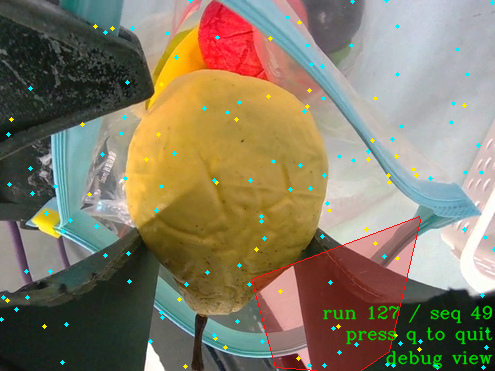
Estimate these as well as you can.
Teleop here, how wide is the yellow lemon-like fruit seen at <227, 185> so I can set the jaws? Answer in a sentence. Side to side, the width of the yellow lemon-like fruit seen at <227, 185> is about 6.7 cm.
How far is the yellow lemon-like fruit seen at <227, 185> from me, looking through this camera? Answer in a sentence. The yellow lemon-like fruit seen at <227, 185> has a depth from the camera of 9.4 cm.
